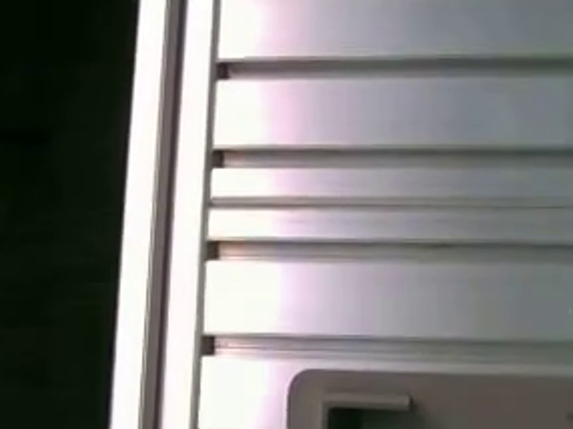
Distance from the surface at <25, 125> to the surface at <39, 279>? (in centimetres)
25.2 centimetres
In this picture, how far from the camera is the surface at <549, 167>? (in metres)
0.321 metres
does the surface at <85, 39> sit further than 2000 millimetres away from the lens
no
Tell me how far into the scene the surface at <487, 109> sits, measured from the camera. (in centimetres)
32.6 centimetres
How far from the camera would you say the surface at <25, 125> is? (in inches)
51.1 inches
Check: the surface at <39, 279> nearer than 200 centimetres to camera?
yes
